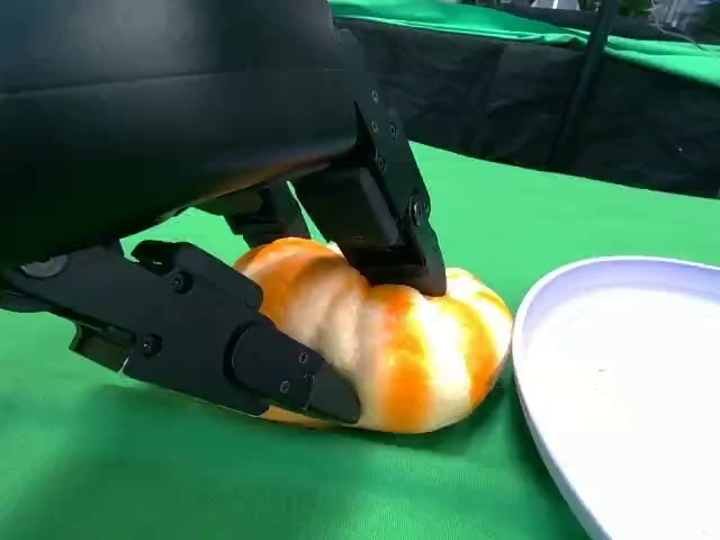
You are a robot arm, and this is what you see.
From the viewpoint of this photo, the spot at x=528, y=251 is 26 centimeters away.
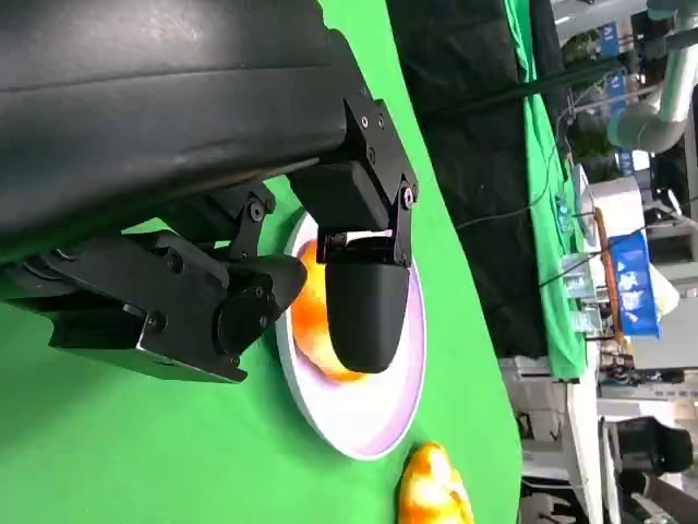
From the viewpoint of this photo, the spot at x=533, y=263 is 91 centimeters away.
